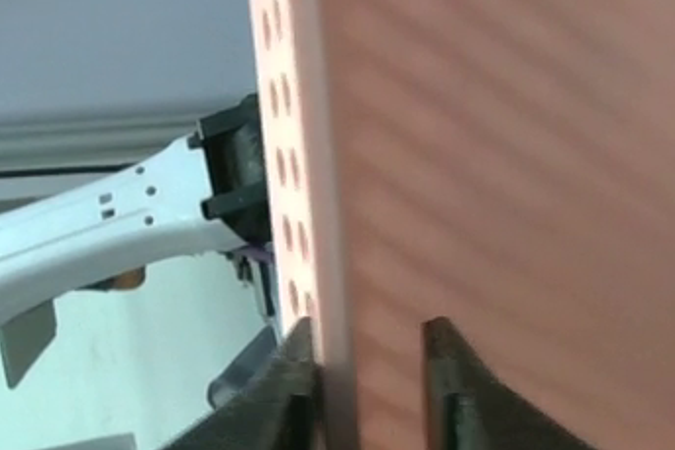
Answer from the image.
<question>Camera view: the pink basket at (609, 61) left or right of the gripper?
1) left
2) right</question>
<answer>2</answer>
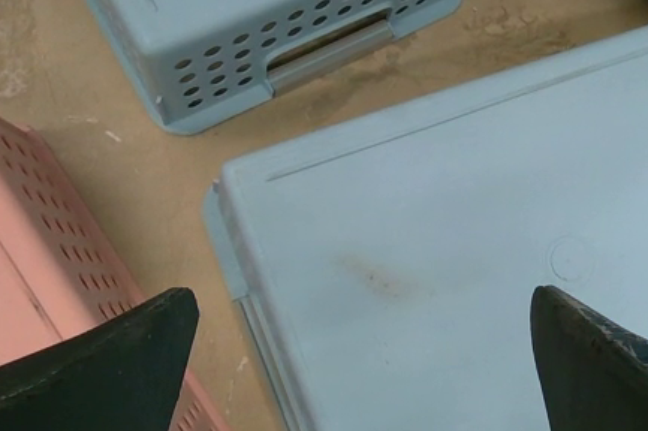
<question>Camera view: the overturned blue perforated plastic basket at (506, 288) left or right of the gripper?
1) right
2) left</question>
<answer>1</answer>
